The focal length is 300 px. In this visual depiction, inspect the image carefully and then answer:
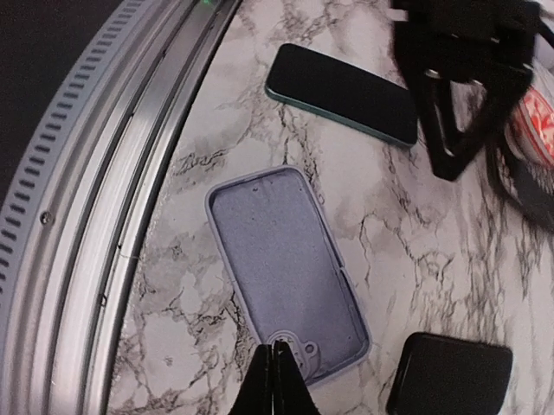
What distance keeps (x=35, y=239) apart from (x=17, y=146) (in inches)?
3.47

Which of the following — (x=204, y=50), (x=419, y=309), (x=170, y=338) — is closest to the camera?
(x=170, y=338)

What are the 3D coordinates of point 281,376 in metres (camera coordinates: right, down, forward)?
(0.003, 0.046, 0.071)

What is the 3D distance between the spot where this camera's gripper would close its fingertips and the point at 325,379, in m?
0.116

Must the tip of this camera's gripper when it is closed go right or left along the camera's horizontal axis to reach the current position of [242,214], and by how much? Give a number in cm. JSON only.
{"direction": "left", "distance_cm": 2.0}

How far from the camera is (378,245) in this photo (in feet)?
0.699

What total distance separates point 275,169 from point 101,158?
131 mm

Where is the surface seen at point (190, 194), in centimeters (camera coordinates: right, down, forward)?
(-5.5, -0.7, 20.2)

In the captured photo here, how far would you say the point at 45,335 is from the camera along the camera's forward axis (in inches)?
6.14

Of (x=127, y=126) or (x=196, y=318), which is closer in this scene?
(x=196, y=318)

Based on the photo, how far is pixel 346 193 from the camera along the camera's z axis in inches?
8.68

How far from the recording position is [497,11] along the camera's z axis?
0.257 feet

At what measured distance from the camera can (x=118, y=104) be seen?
0.697 ft

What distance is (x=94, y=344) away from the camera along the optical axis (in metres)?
0.162

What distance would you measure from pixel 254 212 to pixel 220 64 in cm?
13.4

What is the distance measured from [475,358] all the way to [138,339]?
0.874ft

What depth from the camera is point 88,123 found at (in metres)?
0.204

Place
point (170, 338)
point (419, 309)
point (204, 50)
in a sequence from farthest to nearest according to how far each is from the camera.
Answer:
point (204, 50)
point (419, 309)
point (170, 338)

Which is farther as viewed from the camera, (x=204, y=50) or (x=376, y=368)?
(x=204, y=50)

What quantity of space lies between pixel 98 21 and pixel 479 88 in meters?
0.453

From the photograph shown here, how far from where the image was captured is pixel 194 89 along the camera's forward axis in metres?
0.226

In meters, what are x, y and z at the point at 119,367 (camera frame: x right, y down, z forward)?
(-0.099, 0.107, 0.161)

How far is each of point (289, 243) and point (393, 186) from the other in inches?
3.95

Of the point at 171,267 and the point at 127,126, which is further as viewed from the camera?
the point at 127,126

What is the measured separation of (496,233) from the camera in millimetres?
238

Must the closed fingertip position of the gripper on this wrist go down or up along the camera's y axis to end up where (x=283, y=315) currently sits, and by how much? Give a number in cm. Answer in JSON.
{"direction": "down", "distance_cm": 2.1}

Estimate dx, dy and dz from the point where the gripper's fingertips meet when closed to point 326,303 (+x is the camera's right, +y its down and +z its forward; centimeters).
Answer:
(3.8, 1.5, 10.2)
